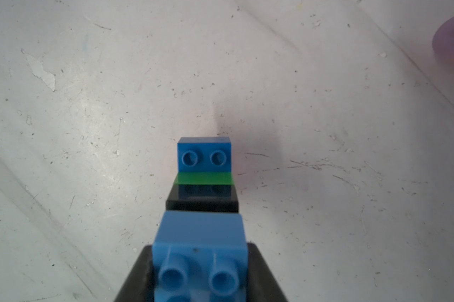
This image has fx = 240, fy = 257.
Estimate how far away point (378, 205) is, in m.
0.19
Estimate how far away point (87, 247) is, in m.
0.22
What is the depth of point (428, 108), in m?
0.18
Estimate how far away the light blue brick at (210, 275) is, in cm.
7.6
